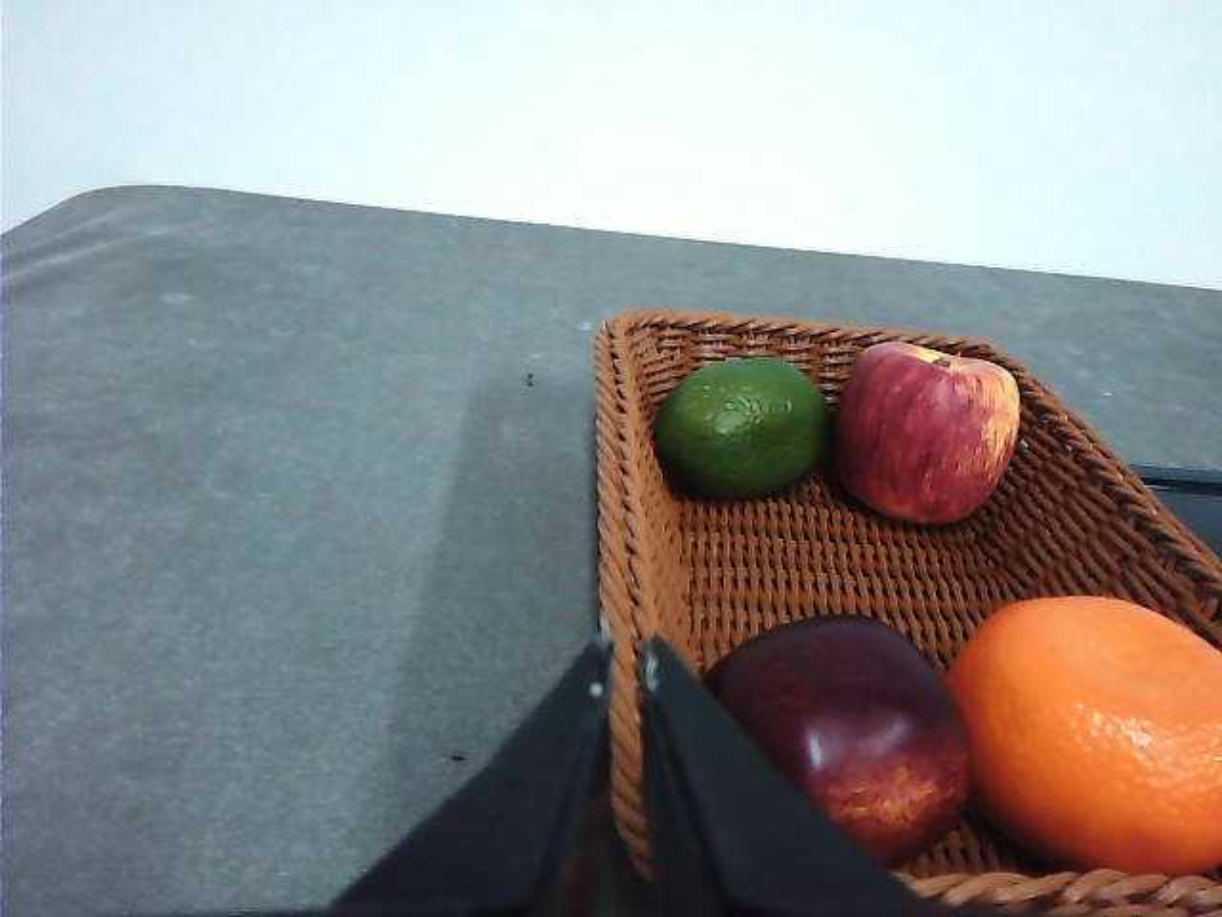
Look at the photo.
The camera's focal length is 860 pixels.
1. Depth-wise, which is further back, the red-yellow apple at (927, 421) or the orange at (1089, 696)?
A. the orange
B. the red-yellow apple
B
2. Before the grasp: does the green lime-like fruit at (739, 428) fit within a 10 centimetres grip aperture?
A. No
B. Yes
B
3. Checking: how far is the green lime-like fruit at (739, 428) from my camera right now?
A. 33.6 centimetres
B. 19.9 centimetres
A
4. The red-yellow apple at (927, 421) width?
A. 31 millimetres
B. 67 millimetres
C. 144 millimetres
B
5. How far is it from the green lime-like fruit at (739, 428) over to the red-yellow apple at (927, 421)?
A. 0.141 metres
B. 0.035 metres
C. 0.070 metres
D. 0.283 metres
C
